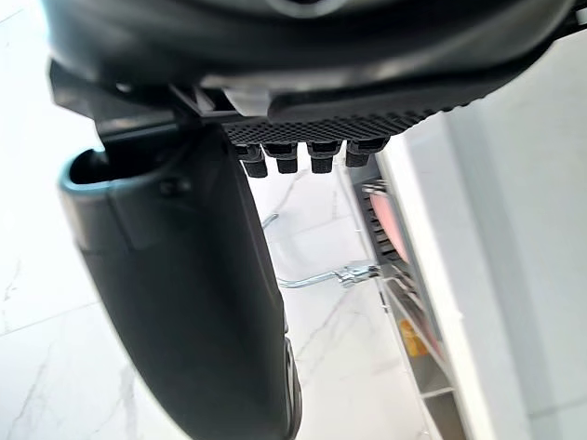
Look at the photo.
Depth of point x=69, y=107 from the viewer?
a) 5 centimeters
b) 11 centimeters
a
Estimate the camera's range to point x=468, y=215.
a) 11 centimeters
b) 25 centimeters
b
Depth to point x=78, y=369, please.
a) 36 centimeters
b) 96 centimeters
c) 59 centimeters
b
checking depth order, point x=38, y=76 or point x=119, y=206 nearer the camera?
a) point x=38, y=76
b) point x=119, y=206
b
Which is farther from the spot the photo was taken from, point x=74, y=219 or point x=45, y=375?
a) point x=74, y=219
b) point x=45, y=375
b
